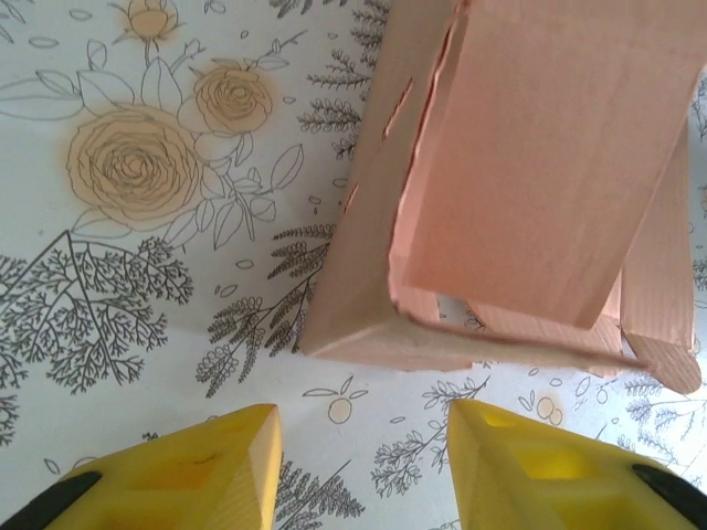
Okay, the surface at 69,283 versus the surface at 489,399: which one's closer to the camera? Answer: surface at 69,283
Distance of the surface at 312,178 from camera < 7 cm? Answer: Nope
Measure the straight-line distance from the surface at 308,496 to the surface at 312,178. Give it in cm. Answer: 10.7
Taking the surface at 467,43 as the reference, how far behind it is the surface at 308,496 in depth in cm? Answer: 7.0
